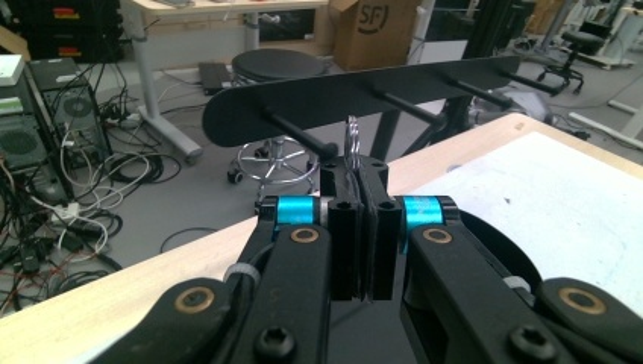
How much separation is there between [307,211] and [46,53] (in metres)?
2.572

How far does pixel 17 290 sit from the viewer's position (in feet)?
2.960

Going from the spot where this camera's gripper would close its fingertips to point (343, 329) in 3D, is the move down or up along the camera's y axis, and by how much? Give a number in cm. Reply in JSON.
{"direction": "down", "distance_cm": 10.9}

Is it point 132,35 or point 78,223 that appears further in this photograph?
point 132,35

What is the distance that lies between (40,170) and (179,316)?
132.6cm

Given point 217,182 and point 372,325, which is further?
point 217,182

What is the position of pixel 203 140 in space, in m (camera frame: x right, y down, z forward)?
(-0.564, -0.201, 1.575)

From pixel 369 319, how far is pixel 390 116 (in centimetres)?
16.6

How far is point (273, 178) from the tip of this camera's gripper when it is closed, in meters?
1.325

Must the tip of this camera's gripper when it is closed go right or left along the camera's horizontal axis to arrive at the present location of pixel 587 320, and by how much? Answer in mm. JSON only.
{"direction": "right", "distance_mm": 32}

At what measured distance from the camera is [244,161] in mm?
1486

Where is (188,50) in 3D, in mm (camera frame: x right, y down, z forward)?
(-622, -615, 1532)

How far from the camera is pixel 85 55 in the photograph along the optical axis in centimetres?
201.9

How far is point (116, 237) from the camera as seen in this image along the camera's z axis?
107.9cm

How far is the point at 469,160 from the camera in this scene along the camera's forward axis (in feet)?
1.683

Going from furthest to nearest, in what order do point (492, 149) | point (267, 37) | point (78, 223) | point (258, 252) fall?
1. point (267, 37)
2. point (78, 223)
3. point (492, 149)
4. point (258, 252)

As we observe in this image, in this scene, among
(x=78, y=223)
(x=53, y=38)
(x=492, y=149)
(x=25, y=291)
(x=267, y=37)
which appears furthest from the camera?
(x=267, y=37)

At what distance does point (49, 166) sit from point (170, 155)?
45.6cm

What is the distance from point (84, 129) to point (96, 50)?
44.37 inches

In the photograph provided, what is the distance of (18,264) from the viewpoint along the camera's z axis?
0.949 meters

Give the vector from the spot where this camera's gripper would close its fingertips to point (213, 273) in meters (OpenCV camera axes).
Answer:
(-0.106, 0.074, 0.179)

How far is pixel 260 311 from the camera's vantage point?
5.2 centimetres

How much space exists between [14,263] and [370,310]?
3.854 ft

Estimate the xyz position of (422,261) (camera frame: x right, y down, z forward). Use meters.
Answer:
(0.020, 0.016, 0.067)

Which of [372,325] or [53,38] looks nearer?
[372,325]

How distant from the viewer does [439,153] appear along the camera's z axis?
1.692 feet

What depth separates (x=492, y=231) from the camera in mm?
334
